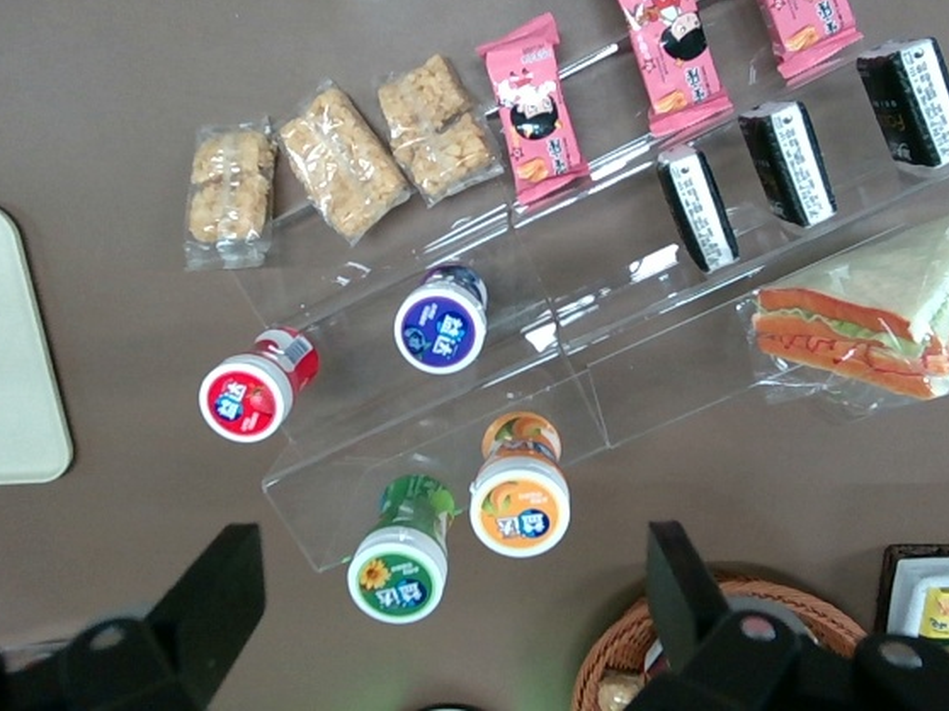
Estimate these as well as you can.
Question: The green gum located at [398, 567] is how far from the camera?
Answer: 14.5 inches

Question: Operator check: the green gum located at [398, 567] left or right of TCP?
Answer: left

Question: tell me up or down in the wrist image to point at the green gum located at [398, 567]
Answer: down

